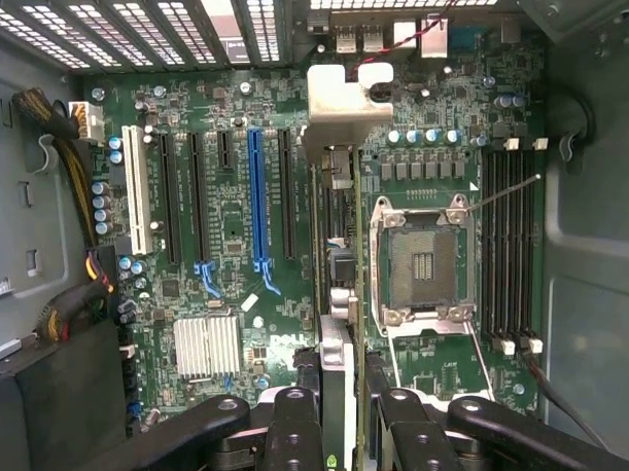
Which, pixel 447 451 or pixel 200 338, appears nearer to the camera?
pixel 447 451

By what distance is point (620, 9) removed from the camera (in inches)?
7.70

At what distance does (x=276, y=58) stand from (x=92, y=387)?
0.755 ft

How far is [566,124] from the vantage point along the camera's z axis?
10.66 inches

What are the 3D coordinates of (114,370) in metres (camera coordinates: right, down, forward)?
(-0.129, 0.088, 0.259)

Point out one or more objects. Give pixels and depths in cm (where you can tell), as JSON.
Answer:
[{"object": "bare CPU socket", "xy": [423, 263], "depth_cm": 29.3}, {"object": "motherboard", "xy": [233, 217], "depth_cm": 28.6}, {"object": "gpu", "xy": [341, 268]}]

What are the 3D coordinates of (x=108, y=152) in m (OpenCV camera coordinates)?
(-0.142, -0.057, 0.278)

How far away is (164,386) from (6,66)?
222mm

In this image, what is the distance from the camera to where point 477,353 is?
30.0 cm

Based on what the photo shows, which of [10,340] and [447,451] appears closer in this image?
[447,451]

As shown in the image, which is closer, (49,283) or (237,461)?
(237,461)

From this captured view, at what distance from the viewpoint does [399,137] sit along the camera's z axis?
0.285 metres

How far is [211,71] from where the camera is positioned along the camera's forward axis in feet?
0.911

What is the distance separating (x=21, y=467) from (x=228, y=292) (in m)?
0.147

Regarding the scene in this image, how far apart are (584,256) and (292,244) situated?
19.1 centimetres

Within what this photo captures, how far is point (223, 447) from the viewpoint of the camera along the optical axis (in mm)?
94

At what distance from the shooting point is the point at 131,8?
0.613 feet

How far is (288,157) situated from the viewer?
28.0 centimetres
